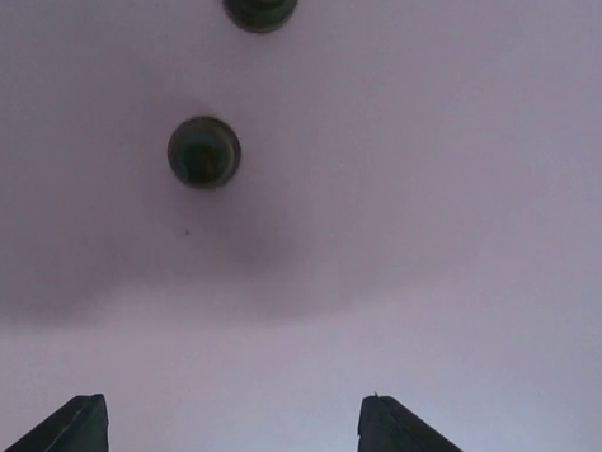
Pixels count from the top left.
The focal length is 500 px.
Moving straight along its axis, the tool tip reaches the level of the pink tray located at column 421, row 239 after 3.2 cm.
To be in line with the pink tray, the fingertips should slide 4.3 cm to the right.
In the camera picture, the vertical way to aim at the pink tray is up.
